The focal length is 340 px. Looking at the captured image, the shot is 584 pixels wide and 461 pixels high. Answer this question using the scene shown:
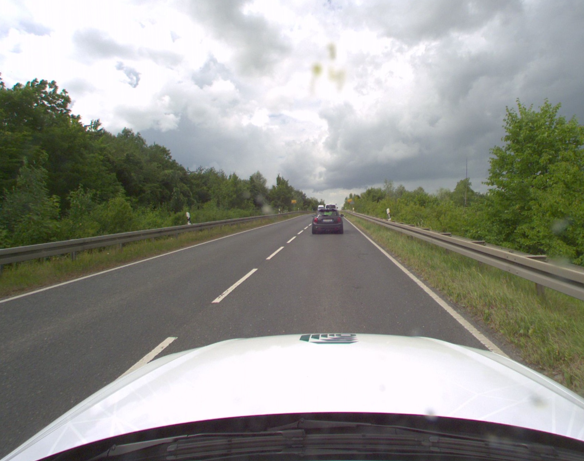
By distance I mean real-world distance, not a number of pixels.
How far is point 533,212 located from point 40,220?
1376 centimetres

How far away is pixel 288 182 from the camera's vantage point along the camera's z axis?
77.1 metres

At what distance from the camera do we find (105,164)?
3029cm

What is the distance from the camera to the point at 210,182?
7478cm

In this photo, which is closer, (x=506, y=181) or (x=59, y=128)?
(x=506, y=181)

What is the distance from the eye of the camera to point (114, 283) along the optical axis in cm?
766

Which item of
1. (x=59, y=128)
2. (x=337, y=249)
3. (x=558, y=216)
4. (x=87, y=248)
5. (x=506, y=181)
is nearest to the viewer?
(x=558, y=216)

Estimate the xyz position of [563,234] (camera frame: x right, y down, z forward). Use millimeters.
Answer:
(6570, 97, 7755)

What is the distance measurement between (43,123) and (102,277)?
1775 centimetres

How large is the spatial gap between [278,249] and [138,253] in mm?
4396

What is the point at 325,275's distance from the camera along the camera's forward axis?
7541mm

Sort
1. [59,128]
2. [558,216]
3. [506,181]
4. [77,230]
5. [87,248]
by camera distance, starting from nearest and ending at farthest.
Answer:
[558,216] → [506,181] → [87,248] → [77,230] → [59,128]

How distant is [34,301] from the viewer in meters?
6.33

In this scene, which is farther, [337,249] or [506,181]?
[337,249]

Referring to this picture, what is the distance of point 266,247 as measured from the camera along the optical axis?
13.1 m

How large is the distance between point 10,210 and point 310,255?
30.3ft

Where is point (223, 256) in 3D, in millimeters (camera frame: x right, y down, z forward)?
(-2059, 781, 11048)

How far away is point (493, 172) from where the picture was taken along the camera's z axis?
10032mm

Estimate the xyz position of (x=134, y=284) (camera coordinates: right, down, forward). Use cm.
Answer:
(-317, 105, 747)

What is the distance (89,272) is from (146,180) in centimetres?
3805

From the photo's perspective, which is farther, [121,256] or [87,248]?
[121,256]

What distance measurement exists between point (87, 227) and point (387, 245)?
11064mm

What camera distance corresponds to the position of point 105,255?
10946 millimetres
